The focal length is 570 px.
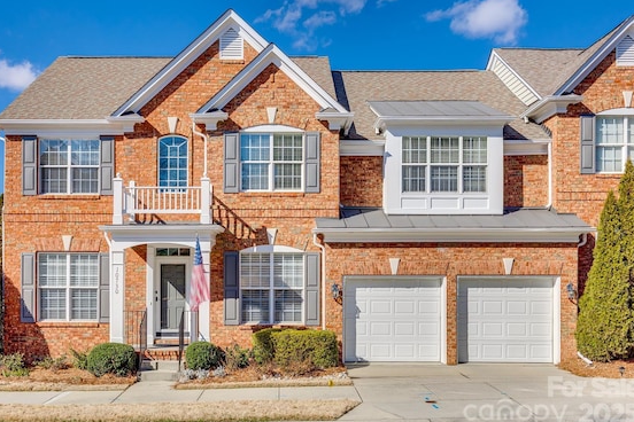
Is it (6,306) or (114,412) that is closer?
(114,412)

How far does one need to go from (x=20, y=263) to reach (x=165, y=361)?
5.00 metres

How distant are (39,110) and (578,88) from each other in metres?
14.7

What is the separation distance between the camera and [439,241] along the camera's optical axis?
1464 cm

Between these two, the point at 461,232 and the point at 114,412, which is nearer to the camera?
the point at 114,412

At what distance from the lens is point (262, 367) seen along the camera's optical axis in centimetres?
1335

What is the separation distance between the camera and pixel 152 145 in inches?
600

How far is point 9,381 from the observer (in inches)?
511

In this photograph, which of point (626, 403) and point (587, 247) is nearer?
point (626, 403)

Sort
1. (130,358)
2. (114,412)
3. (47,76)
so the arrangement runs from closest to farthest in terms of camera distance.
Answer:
(114,412)
(130,358)
(47,76)

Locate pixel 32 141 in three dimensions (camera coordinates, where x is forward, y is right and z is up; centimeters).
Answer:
(1518, -775, 189)

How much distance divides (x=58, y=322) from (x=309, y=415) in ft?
28.4

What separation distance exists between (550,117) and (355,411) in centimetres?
1024

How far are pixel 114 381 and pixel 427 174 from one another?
9.43 m

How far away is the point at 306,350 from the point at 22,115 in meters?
9.93

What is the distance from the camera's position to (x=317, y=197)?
15.0m

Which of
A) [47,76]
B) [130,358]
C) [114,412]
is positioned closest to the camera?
[114,412]

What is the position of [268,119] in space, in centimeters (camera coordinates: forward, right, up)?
(1495, -130, 242)

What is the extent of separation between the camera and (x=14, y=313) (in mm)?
15016

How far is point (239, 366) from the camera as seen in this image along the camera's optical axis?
1383 cm

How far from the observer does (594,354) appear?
1381 cm

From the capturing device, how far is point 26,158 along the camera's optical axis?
49.8 feet

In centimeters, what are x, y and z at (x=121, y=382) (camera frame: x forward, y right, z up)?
(1287, -447, -391)
